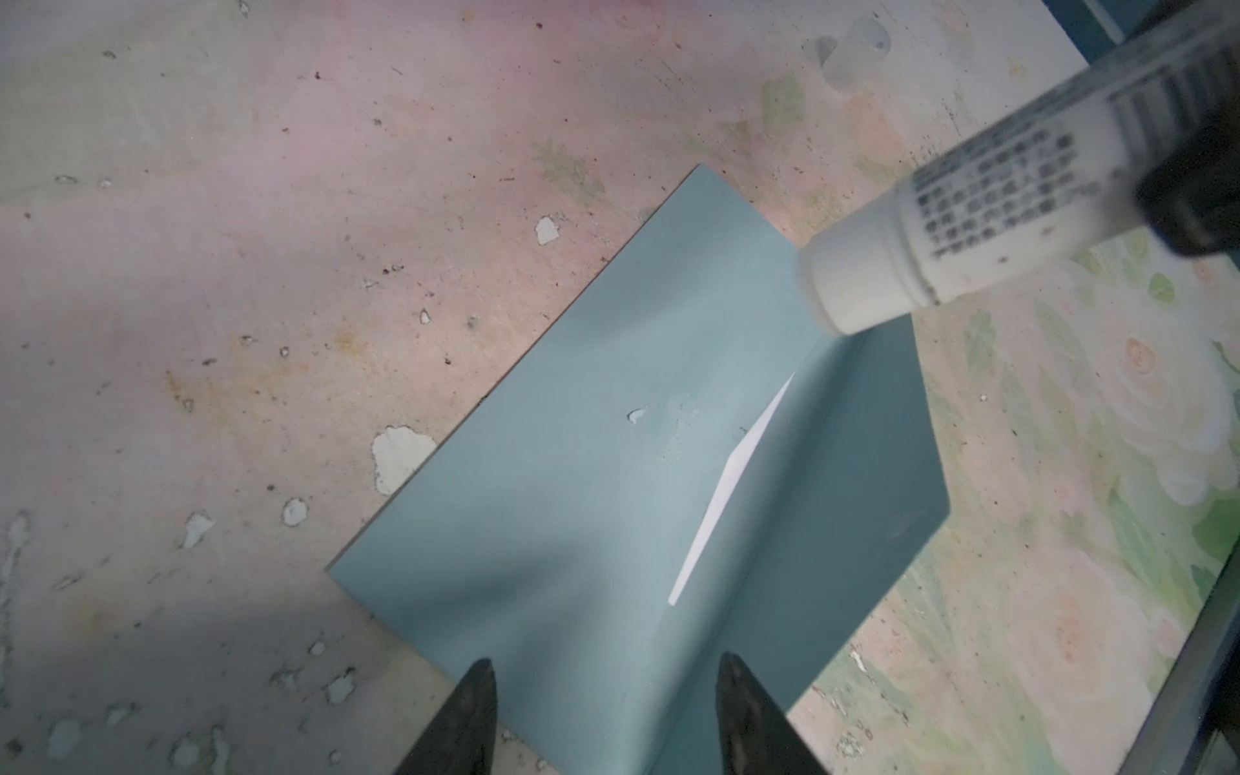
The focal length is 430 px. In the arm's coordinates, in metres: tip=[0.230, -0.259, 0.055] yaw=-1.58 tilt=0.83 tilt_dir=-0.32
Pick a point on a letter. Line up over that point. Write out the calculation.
Letter: pixel (731, 482)
Going straight down, the gripper lands at: (552, 644)
Offset right in the image ≈ 0.069 m
Offset up in the image ≈ 0.050 m
Image right, in the arm's axes = (cos(yaw), sin(yaw)) = (cos(-1.58), sin(-1.58)) = (-0.009, -1.000)
Image up, in the arm's axes = (-sin(yaw), cos(yaw)) = (1.000, -0.009)
Move = offset right * image right + offset up * image up = 0.069 * (-0.009, -1.000) + 0.050 * (1.000, -0.009) = (0.049, -0.069) m
Target = tip + move = (0.230, -0.259) + (0.049, -0.069) = (0.279, -0.328) m
Length of the move = sqrt(0.049^2 + (-0.069)^2) = 0.085 m
Already lined up (within 0.02 m)? 0.085 >= 0.02, so no
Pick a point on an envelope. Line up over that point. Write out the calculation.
Envelope: pixel (605, 482)
Going straight down, the gripper lands at: (552, 644)
Offset right in the image ≈ 0.018 m
Offset up in the image ≈ 0.048 m
Image right, in the arm's axes = (cos(yaw), sin(yaw)) = (cos(-1.58), sin(-1.58)) = (-0.009, -1.000)
Image up, in the arm's axes = (-sin(yaw), cos(yaw)) = (1.000, -0.009)
Move = offset right * image right + offset up * image up = 0.018 * (-0.009, -1.000) + 0.048 * (1.000, -0.009) = (0.048, -0.018) m
Target = tip + move = (0.230, -0.259) + (0.048, -0.018) = (0.278, -0.277) m
Length of the move = sqrt(0.048^2 + (-0.018)^2) = 0.051 m
Already lined up (within 0.02 m)? 0.051 >= 0.02, so no
